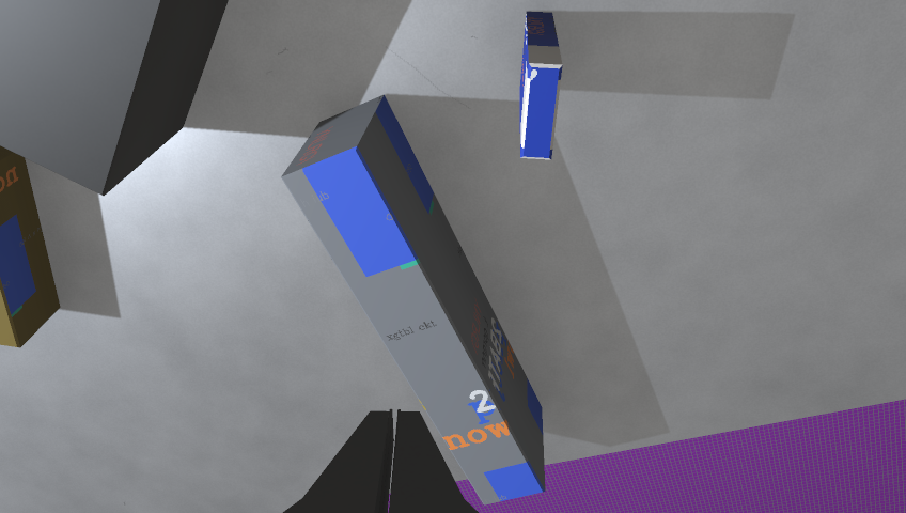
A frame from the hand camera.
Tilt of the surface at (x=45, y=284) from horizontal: 90°
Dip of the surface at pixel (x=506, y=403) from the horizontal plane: 90°
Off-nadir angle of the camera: 32°
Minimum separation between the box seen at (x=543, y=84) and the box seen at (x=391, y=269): 46mm
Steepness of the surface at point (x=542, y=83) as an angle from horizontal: 0°
